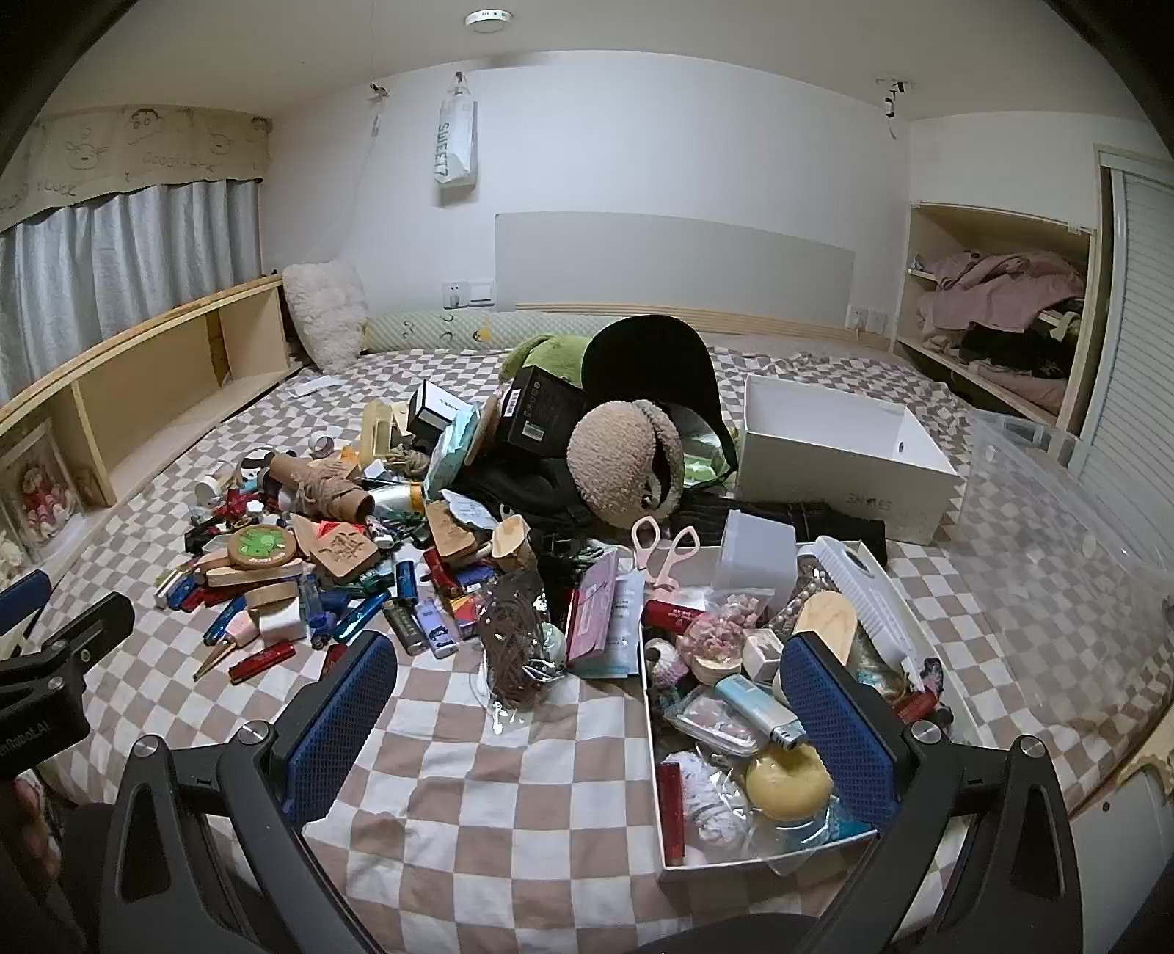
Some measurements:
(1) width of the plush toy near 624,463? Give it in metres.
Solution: About 0.135 metres
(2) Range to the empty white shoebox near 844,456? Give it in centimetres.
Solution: About 49.3 centimetres
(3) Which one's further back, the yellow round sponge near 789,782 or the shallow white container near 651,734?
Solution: The shallow white container
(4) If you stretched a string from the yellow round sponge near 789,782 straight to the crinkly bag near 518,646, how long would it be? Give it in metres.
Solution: About 0.243 metres
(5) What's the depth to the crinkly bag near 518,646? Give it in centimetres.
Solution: About 37.1 centimetres
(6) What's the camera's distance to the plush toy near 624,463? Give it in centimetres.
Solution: About 49.9 centimetres
